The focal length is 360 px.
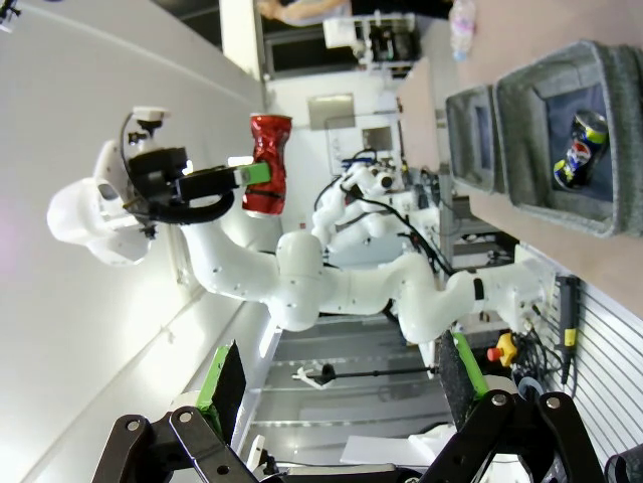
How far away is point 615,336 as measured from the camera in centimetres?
52.8

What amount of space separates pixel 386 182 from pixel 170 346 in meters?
1.904

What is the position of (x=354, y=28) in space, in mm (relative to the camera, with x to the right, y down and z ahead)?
(543, -3525, 5121)

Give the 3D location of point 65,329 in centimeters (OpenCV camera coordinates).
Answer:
(-128.7, 40.0, 152.3)

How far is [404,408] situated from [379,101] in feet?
16.126

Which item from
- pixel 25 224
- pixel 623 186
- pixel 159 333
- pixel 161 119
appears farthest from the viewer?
pixel 159 333

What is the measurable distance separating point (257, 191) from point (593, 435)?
2.702 feet

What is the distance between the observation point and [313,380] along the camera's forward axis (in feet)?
6.576

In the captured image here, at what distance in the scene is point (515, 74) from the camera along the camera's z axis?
46.1 cm

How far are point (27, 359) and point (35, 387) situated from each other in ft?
0.452

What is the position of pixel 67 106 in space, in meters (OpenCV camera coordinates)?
(-1.402, -0.801, 1.594)

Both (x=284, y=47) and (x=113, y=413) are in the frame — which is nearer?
(x=113, y=413)

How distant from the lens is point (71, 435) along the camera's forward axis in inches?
54.54

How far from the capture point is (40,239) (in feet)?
4.649

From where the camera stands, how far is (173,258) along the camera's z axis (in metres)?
2.680

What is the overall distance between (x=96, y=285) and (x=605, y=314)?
7.277ft

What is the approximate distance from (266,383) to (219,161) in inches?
104.43

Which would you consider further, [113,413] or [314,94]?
[314,94]

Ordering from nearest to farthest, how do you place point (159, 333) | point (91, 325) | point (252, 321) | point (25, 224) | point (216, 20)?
point (25, 224) → point (91, 325) → point (159, 333) → point (252, 321) → point (216, 20)

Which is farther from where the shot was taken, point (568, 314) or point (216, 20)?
point (216, 20)

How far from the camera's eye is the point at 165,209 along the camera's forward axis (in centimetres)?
42.5

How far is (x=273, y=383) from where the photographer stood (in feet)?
13.851

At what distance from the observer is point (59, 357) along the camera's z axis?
4.730 ft
